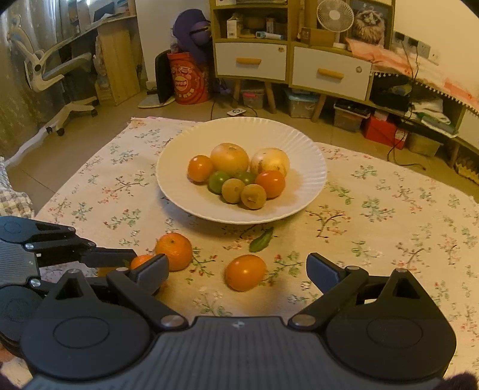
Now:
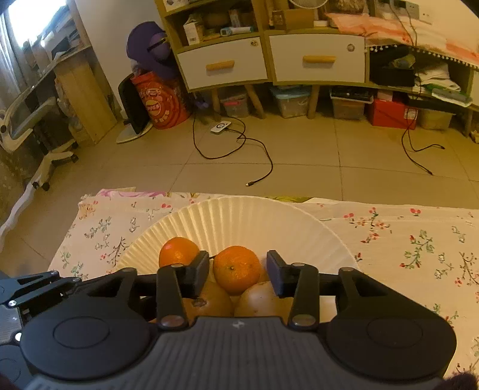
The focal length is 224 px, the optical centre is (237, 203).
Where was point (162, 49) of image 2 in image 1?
[203, 35]
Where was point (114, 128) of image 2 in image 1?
[136, 95]
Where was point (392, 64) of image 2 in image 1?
[391, 89]
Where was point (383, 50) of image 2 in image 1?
[386, 77]
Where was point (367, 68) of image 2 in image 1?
[369, 89]
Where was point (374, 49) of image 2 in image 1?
[378, 74]
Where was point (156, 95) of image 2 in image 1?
[187, 73]
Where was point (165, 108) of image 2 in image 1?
[191, 86]
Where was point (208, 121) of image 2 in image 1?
[226, 106]
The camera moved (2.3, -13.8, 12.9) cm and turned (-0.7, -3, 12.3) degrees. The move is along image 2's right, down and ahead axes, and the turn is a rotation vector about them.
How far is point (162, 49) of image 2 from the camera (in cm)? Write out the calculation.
In image 1: (203, 35)
Lens distortion: too large to triangulate
Estimated depth ≈ 79.0 cm
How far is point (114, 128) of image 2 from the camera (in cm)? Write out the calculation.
In image 1: (136, 95)
Lens distortion: too large to triangulate
Estimated depth ≈ 144.0 cm
